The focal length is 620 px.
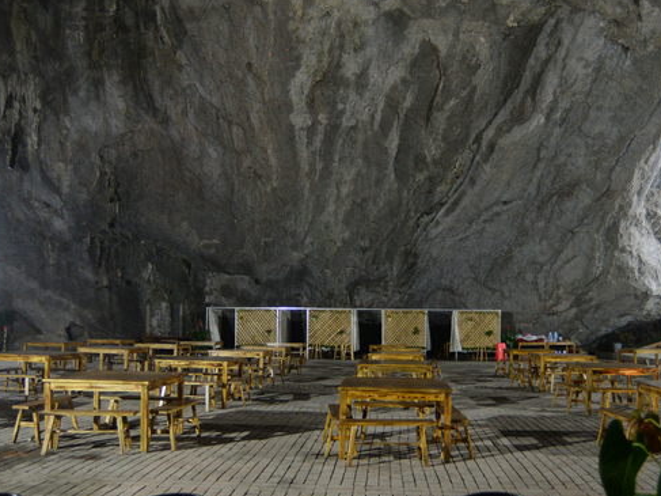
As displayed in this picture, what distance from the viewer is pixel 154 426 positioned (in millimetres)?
7266

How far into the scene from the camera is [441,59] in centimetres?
1626

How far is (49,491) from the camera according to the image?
4.66 meters

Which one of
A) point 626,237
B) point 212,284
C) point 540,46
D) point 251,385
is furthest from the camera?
point 212,284

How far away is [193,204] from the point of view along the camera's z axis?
2065cm

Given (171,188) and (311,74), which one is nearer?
(311,74)

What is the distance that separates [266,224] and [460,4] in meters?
9.16

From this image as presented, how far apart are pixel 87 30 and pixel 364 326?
13114 mm

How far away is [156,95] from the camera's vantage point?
18.7 m

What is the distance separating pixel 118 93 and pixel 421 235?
10.0 metres

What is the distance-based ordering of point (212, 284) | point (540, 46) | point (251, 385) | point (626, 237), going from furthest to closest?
point (212, 284), point (626, 237), point (540, 46), point (251, 385)

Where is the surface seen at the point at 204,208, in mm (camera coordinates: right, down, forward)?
(-4078, -1248, 20678)

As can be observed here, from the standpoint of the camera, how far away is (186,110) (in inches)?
735

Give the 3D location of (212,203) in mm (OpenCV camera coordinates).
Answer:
(-3780, -1413, 20491)

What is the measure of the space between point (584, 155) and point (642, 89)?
241cm

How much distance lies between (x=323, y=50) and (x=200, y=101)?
165 inches

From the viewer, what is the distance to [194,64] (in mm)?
17464

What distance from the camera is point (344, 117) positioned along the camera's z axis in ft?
58.2

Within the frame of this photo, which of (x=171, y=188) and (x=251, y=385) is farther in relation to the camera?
(x=171, y=188)

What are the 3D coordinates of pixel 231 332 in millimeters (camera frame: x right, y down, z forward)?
(-3466, 3012, 22030)

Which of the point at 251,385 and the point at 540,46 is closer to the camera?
the point at 251,385

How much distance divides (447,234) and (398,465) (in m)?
14.8

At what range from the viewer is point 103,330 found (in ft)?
72.6
